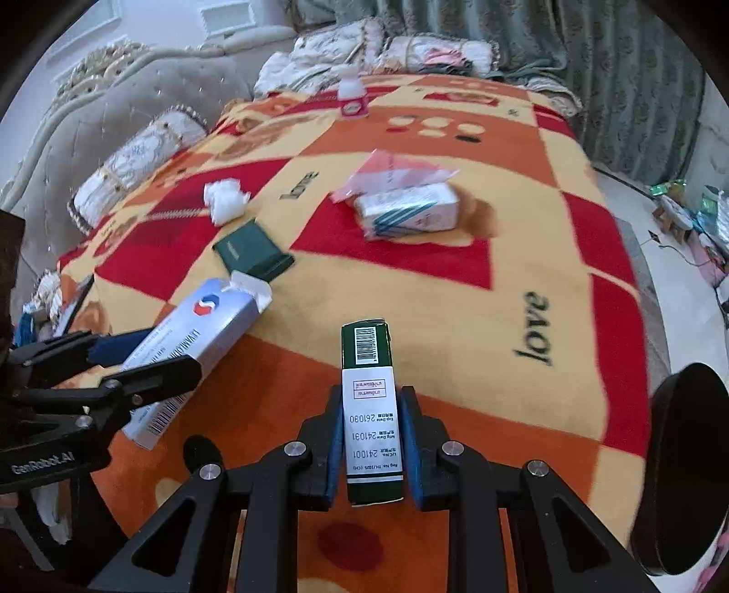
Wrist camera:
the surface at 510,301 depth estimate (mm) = 164
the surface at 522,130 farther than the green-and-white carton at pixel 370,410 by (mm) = 233
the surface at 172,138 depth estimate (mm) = 700
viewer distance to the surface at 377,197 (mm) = 195
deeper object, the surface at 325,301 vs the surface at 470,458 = surface at 325,301
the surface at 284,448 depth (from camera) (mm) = 74
